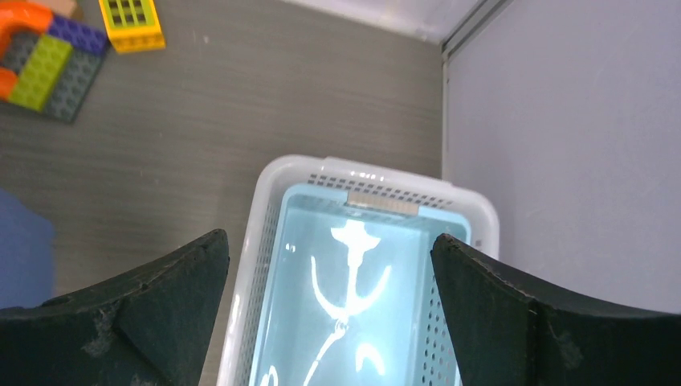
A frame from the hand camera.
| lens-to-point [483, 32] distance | 56.9 cm. |
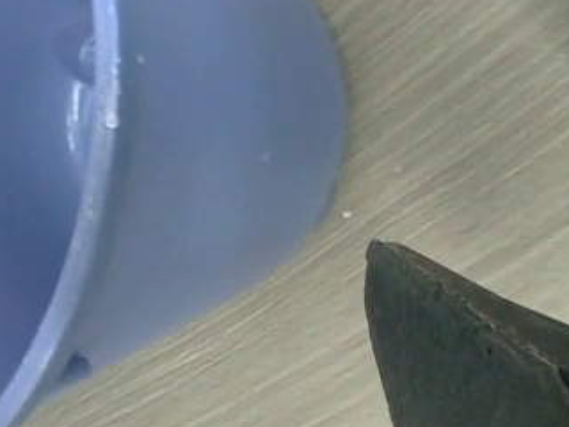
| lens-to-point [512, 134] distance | 39.3 cm. |
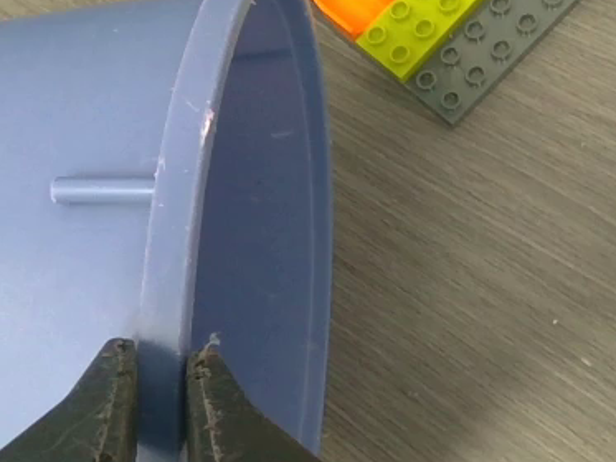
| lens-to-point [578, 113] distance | 36.1 cm. |
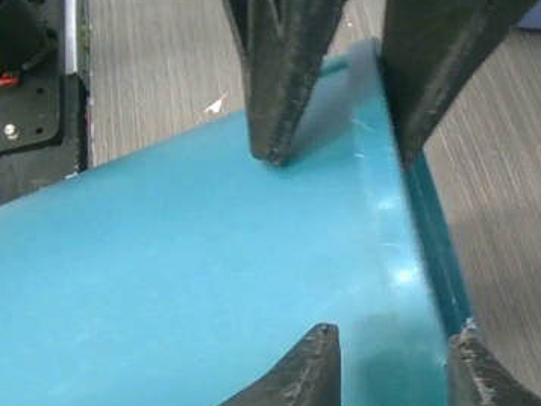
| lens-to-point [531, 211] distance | 42.3 cm. |
